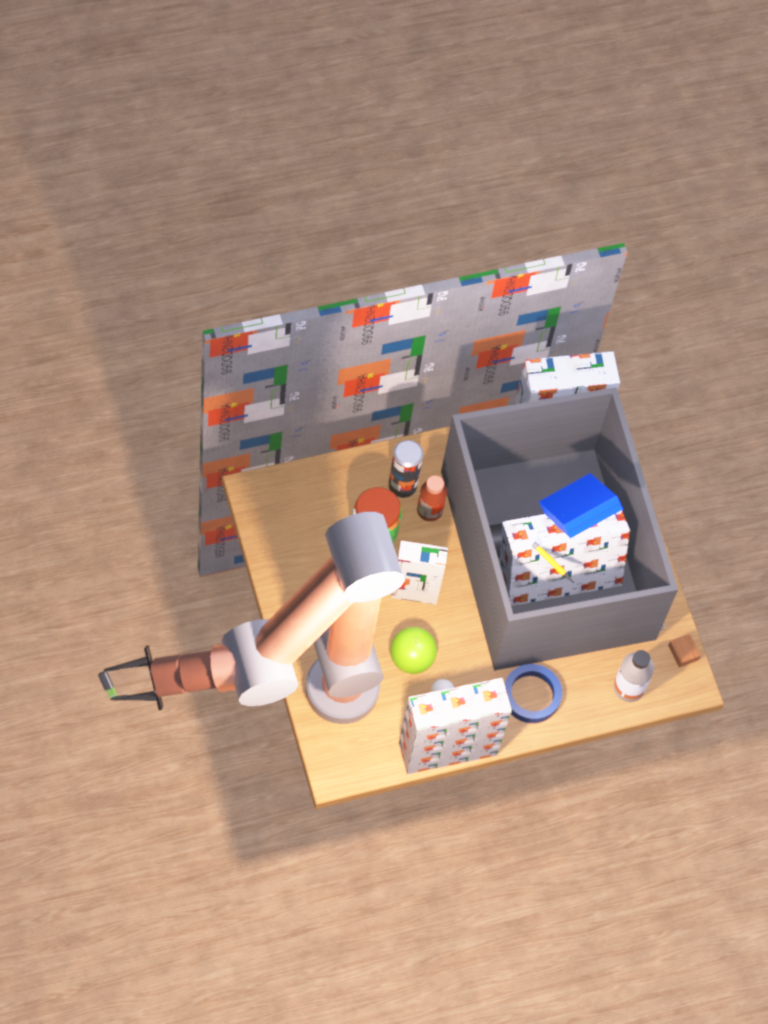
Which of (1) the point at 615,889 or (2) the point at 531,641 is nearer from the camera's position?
(2) the point at 531,641

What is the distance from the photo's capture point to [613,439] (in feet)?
14.923

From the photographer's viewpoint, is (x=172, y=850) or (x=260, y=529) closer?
(x=260, y=529)

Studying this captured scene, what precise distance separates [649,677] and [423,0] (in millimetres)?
2152

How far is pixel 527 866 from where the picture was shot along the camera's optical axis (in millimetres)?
5026

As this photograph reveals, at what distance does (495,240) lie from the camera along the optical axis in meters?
5.655

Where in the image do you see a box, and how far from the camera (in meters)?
[420, 572], 4.427 meters

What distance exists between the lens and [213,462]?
4.790 metres

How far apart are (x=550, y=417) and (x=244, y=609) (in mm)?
974

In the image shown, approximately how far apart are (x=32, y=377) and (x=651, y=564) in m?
1.603

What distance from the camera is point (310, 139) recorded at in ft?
18.817

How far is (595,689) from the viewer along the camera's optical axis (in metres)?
4.490

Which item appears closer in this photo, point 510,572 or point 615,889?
point 510,572

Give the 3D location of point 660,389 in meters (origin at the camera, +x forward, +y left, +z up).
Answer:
(5.520, -0.599, 0.265)

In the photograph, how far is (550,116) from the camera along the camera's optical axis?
19.065 feet

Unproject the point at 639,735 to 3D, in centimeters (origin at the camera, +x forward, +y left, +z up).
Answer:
(516.5, -51.8, -45.3)

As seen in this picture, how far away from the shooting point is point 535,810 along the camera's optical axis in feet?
16.660

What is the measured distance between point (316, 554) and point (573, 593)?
0.464 m
